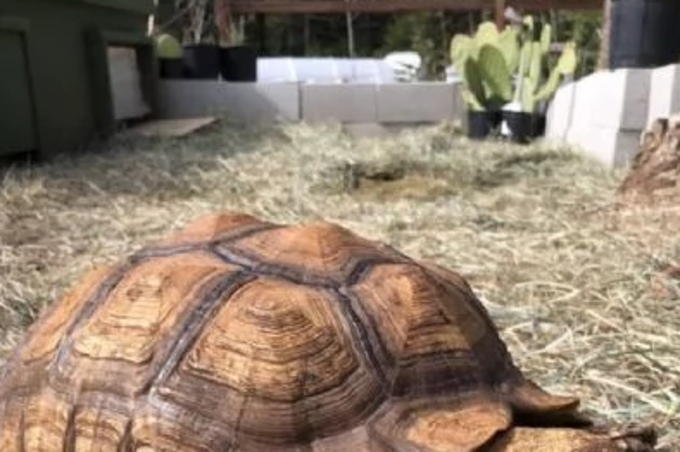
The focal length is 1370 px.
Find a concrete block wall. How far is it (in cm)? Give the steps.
Location: (313, 100)
Edges: (161, 100), (461, 107)
Apparent size = √((461 − 161)² + (107 − 100)²) = 300 px
Real size ≈ 92.9 cm
Distance from the camera = focal length × real size / apparent size = 1370 × 92.9 / 300 = 424.2 cm
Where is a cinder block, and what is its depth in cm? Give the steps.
Location: (228, 100)
Edges: (159, 97), (297, 102)
Apparent size = √((297 − 159)² + (102 − 97)²) = 138 px
Real size ≈ 42.9 cm
Distance from the camera = focal length × real size / apparent size = 1370 × 42.9 / 138 = 425.9 cm
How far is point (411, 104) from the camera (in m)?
4.24
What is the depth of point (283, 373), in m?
1.47
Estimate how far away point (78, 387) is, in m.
1.51
